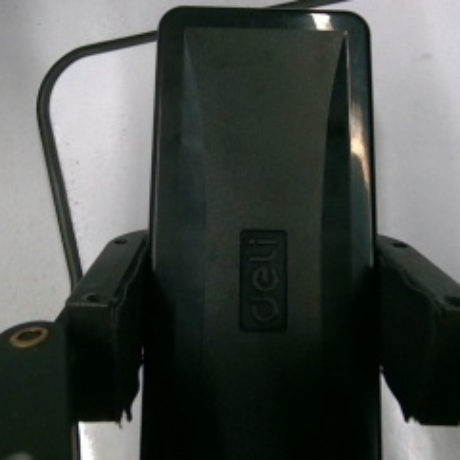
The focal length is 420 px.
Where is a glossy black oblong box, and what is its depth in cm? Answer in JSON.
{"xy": [261, 361], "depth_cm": 7.5}
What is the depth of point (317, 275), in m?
0.078
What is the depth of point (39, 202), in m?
0.120
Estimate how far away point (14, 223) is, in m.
0.119
